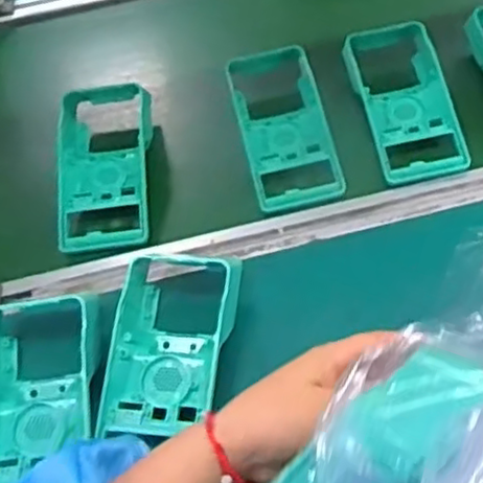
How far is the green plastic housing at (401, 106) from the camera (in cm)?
67.8
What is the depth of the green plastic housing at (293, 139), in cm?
67.8
